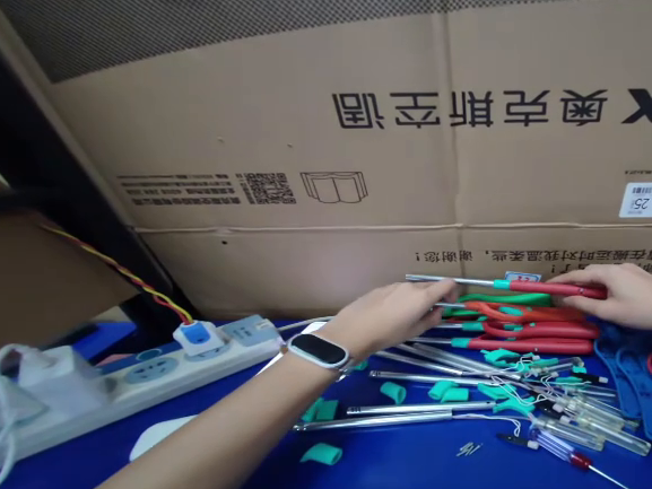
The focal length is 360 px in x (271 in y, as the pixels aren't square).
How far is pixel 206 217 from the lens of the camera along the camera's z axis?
48.0 centimetres

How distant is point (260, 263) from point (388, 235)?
16.3 cm

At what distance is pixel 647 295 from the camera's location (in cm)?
22.5

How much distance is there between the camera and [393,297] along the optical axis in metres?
0.336

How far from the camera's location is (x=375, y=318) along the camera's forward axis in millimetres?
317

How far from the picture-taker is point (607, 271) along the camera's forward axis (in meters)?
0.263

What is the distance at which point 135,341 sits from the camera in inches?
23.71

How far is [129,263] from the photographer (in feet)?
1.881

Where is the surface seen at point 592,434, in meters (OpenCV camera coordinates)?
(0.199, 0.204, 0.220)

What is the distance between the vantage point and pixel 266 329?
1.540 feet

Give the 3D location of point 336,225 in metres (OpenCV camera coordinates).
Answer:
(0.012, -0.027, 0.431)

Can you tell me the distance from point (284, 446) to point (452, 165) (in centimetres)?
35.1

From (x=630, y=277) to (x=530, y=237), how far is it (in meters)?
0.127

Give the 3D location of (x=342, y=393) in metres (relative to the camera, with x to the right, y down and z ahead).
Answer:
(0.011, 0.188, 0.357)

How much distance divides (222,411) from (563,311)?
340 millimetres

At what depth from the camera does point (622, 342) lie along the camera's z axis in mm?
295
